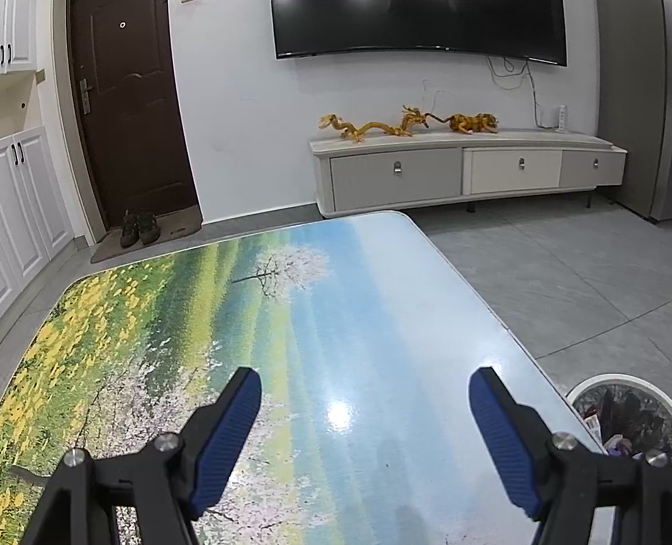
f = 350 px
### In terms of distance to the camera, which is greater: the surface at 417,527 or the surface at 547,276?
the surface at 547,276

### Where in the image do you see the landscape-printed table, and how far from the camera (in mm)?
233,327, 336 mm

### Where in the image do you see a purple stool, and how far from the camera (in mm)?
purple stool not visible

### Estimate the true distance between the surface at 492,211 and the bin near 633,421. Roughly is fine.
1424 mm

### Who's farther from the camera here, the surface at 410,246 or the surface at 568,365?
the surface at 568,365

